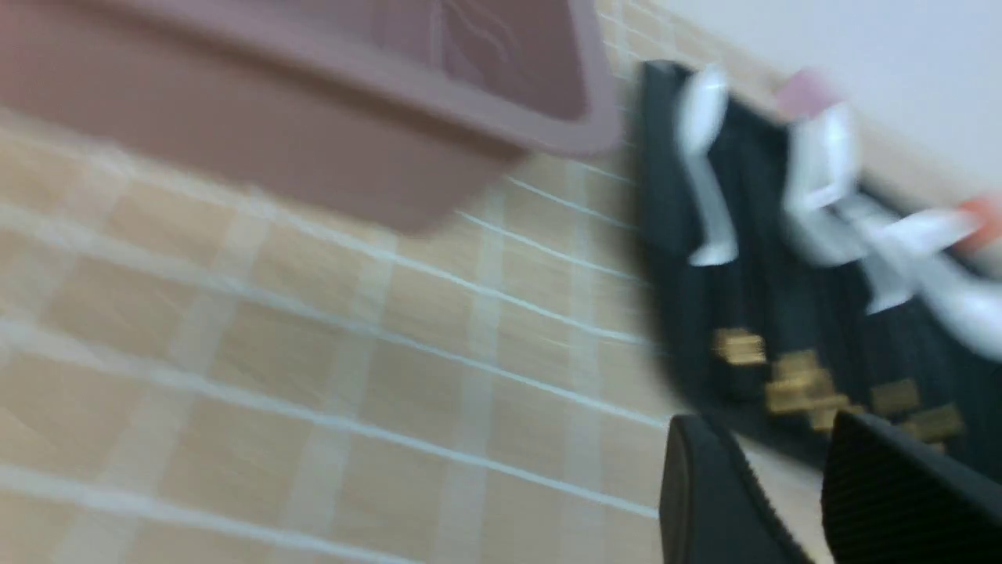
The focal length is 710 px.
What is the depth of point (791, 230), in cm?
46.9
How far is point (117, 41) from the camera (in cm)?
20.1
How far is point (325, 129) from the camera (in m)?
0.233
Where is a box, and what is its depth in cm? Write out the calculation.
Pixel: (351, 149)
Opposite edges: (33, 115), (621, 115)
Apparent size = 621 − 33 = 588 px
Real size ≈ 20.1 cm
Depth = focal length × real size ÷ apparent size = 710 × 20.1 ÷ 588 = 24.3 cm
